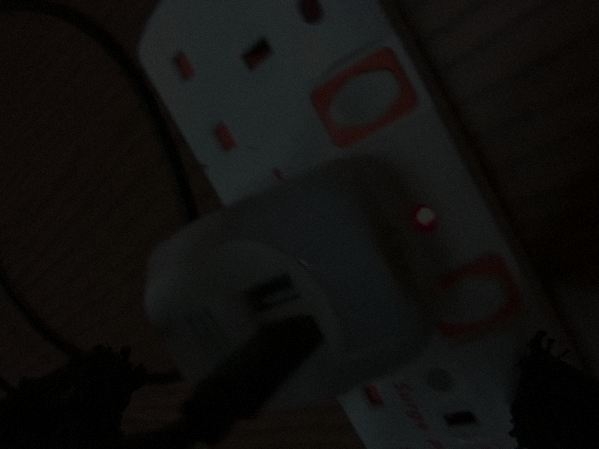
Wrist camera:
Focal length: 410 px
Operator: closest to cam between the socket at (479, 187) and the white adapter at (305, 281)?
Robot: white adapter
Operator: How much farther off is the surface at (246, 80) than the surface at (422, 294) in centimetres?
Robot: 2.8
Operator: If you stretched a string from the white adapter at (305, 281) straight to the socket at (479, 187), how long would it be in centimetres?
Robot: 5.1
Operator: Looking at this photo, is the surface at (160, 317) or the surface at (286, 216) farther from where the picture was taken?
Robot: surface at (160, 317)
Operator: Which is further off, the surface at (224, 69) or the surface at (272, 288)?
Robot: surface at (224, 69)
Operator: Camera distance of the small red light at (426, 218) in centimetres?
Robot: 9.4
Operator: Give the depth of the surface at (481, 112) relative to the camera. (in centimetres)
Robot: 10.3
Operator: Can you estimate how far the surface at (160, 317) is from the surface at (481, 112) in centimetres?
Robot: 9.5
